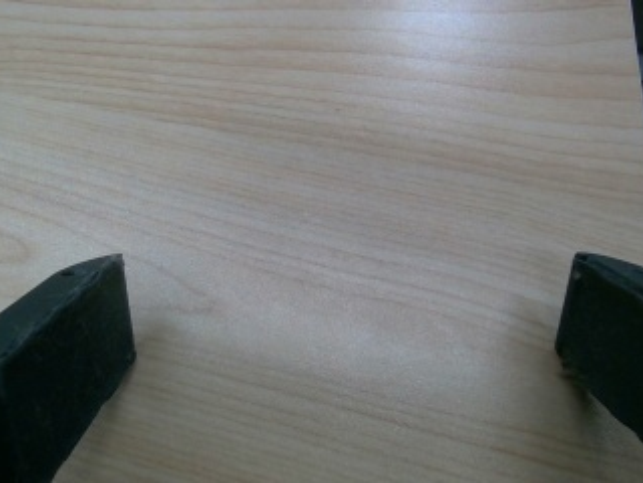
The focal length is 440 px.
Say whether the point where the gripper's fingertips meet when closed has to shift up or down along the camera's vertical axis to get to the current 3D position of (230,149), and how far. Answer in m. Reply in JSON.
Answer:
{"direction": "up", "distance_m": 0.037}

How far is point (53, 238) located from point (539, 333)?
141 mm

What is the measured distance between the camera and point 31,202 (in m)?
0.135

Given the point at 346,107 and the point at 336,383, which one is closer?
the point at 336,383

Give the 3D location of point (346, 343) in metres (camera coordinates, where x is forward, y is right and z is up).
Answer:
(0.115, 0.006, -0.027)

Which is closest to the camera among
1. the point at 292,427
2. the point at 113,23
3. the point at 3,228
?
the point at 292,427

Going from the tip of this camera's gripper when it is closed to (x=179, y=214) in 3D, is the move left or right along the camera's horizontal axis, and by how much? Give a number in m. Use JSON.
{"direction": "left", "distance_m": 0.048}

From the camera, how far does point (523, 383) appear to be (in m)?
0.111

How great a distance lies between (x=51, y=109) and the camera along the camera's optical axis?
0.498 feet

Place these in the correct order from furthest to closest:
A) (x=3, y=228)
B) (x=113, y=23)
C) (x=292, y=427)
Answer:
(x=113, y=23), (x=3, y=228), (x=292, y=427)

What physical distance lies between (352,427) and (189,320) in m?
0.051

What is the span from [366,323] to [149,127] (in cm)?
9.8

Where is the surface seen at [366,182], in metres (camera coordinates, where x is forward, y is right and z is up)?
(0.137, 0.014, 0.019)

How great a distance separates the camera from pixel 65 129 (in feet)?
0.485

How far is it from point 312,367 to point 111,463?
53 mm

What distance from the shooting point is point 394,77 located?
0.156 metres

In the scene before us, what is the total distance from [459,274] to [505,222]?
23 mm

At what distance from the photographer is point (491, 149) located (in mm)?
142

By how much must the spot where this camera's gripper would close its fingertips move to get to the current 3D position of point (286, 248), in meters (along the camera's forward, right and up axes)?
(0.015, -0.015, 0.004)

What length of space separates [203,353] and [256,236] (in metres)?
0.036

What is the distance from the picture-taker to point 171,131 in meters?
0.147

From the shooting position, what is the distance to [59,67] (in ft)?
0.527

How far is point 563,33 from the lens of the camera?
0.165m

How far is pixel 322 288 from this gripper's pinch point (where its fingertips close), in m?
0.012

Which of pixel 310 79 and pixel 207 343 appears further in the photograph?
pixel 310 79

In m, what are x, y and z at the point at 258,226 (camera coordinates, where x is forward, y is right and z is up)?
(0.131, -0.019, 0.005)

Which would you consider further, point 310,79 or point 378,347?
point 310,79
